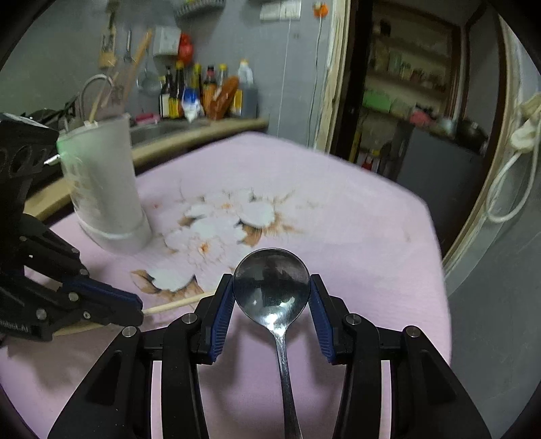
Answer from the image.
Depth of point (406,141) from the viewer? 0.837 m.
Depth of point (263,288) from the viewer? 0.111 m.
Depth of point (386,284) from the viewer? 0.169 m.
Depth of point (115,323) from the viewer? 0.093 m.
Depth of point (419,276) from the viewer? 0.175 m.
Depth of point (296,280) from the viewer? 0.112 m.
